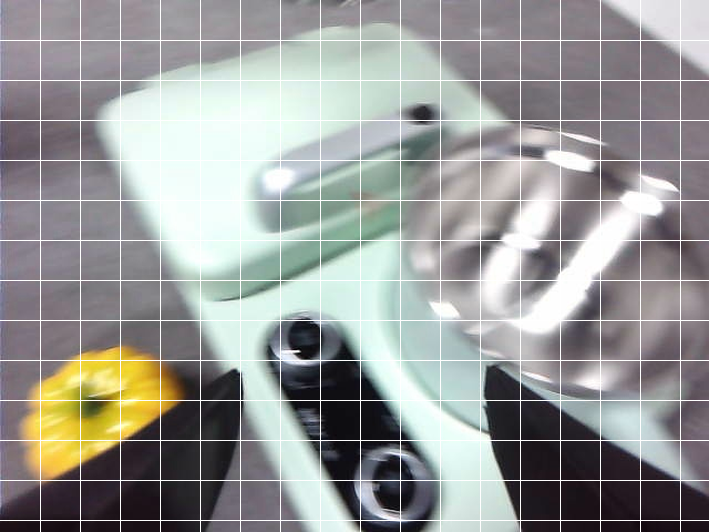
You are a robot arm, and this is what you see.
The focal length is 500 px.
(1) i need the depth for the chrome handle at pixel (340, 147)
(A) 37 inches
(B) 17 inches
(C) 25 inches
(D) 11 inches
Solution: (D) 11 inches
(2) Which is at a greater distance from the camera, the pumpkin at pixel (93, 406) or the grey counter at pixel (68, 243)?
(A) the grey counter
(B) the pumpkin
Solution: (A) the grey counter
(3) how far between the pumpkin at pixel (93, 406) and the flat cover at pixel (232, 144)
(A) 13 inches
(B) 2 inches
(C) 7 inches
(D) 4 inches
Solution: (C) 7 inches
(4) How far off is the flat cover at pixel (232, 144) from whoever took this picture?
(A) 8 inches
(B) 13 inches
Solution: (B) 13 inches
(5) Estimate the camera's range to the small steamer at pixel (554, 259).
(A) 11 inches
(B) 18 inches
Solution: (A) 11 inches
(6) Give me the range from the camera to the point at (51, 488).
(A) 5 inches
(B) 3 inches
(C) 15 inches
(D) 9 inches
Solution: (B) 3 inches
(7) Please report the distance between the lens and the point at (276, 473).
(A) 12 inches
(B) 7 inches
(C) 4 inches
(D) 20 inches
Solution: (A) 12 inches
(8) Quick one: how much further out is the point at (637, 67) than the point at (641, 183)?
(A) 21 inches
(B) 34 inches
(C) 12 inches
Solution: (C) 12 inches
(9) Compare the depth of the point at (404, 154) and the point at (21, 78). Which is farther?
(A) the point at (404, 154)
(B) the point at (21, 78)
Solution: (B) the point at (21, 78)
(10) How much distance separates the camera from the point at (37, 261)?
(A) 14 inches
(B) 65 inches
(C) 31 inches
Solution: (A) 14 inches
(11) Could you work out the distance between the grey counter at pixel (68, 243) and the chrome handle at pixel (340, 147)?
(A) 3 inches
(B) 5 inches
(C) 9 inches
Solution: (C) 9 inches
